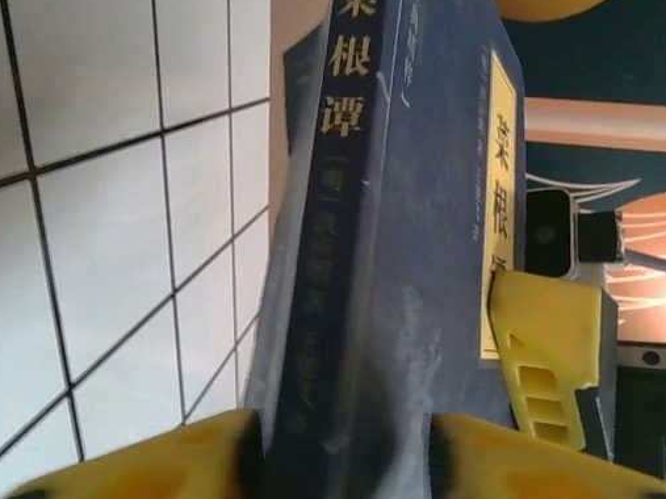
camera-to-spot at pixel (227, 51) minus camera-to-spot at pixel (189, 464) (inches)? Roughly is fine.
=> From the camera, the spot at pixel (227, 51) is more distant than the spot at pixel (189, 464) by 11 inches.
camera-to-spot at pixel (13, 269) minus camera-to-spot at pixel (354, 277) (inches)? Roughly is fine.
=> From the camera, the spot at pixel (13, 269) is more distant than the spot at pixel (354, 277) by 4 inches.
camera-to-spot at pixel (477, 310) minus camera-to-spot at pixel (331, 34) (inches)? Roughly is fine.
=> From the camera, the spot at pixel (477, 310) is more distant than the spot at pixel (331, 34) by 2 inches.
The spot at pixel (537, 234) — depth (inches)? Roughly is fine.
=> Looking through the camera, the spot at pixel (537, 234) is about 9 inches away.
Compute the norm of the vector from the spot at pixel (13, 269) to the spot at pixel (537, 234). I need it in inches. Roughly is fine.
=> The distance of the spot at pixel (13, 269) from the spot at pixel (537, 234) is about 9 inches.
